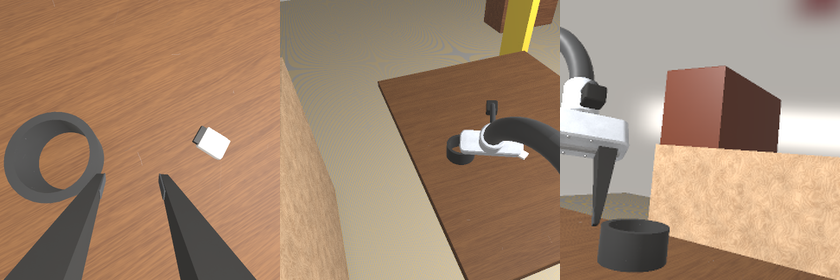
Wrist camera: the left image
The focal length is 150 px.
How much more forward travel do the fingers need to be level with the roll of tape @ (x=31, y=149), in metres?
0.03
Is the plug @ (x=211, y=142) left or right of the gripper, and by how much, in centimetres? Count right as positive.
11
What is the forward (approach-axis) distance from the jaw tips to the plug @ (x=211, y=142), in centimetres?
6
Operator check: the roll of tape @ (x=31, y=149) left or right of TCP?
left
